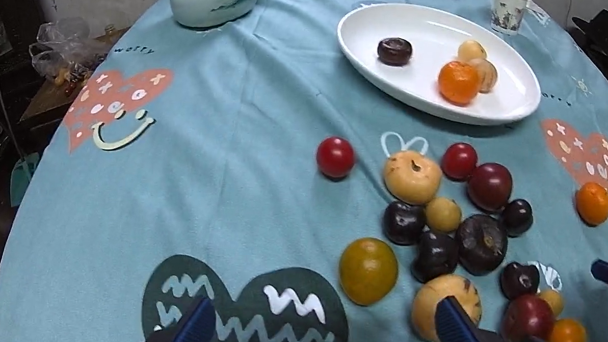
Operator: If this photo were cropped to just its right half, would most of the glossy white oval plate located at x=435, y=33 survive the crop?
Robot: Yes
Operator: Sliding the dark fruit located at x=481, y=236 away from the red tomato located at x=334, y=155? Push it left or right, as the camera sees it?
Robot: Right
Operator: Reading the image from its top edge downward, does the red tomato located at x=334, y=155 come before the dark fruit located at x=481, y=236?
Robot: Yes
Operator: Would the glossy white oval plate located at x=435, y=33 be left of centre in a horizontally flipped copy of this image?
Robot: Yes
